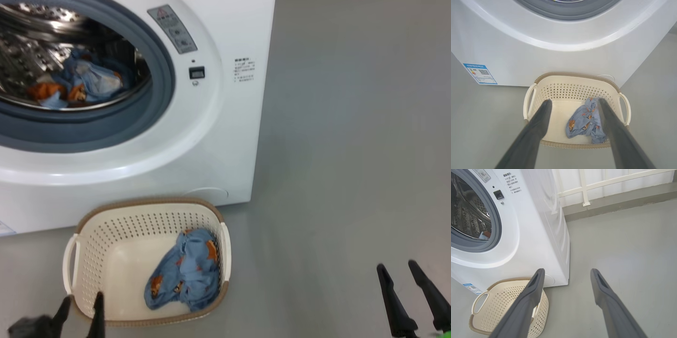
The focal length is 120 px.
> Give the depth of the garment at (582, 122) relative to the camera.
[a] 170.1 cm [b] 41.0 cm [c] 83.5 cm
[b]
> From where this photo was taken, how far away is the surface at (568, 9)?
[a] 80.0 cm [b] 26.0 cm [c] 14.9 cm [d] 45.6 cm
[b]
> What's the depth to the blue label at (480, 73)?
[a] 21.3 cm [b] 41.5 cm
[b]
> Which is further off, the surface at (626, 56) or the surface at (510, 32)?
[a] the surface at (510, 32) [b] the surface at (626, 56)
[b]
